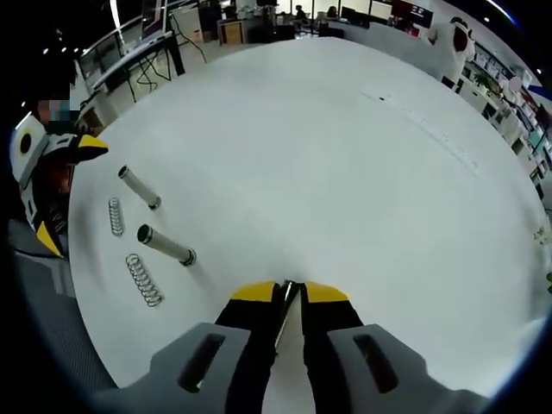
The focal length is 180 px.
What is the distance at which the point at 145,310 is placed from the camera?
0.352 feet

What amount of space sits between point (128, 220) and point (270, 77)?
0.342 meters

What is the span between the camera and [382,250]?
13.2cm

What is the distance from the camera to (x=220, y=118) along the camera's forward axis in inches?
8.96

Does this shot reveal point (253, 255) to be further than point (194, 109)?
No

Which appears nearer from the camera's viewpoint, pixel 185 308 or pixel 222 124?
pixel 185 308

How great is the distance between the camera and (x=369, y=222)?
0.144 metres

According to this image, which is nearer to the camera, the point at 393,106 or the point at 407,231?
the point at 407,231

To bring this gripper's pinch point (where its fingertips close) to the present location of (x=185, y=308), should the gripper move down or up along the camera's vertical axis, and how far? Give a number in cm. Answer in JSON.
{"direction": "down", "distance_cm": 1.9}

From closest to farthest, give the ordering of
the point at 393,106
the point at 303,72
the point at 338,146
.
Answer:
the point at 338,146, the point at 393,106, the point at 303,72

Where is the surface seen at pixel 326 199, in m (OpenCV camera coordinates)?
(0.038, -0.005, 0.157)

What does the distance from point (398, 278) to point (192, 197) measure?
0.199 m

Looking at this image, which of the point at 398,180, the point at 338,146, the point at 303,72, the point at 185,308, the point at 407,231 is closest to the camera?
the point at 185,308

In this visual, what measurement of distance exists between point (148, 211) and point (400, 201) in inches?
10.17

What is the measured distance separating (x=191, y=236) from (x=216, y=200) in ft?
0.134

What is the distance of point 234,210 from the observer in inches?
6.08

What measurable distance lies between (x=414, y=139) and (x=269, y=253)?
252mm

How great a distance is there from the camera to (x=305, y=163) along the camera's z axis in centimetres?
17.8

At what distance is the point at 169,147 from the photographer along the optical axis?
20.4 centimetres

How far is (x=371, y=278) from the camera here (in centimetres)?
12.1

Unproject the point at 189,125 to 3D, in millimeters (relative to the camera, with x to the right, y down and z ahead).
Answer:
(-138, -118, 227)

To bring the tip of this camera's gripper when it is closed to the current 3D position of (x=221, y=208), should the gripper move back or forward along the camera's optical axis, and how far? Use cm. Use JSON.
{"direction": "forward", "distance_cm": 3.1}

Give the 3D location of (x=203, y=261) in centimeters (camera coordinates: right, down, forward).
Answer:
(-6.4, 4.5, 13.2)

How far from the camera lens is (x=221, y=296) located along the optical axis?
11.9cm

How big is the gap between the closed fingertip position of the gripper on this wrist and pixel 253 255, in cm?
3.6

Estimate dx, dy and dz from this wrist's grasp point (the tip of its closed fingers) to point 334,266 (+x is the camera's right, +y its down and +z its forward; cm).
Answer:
(3.5, -1.6, 0.3)

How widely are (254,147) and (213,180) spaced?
2.30 inches
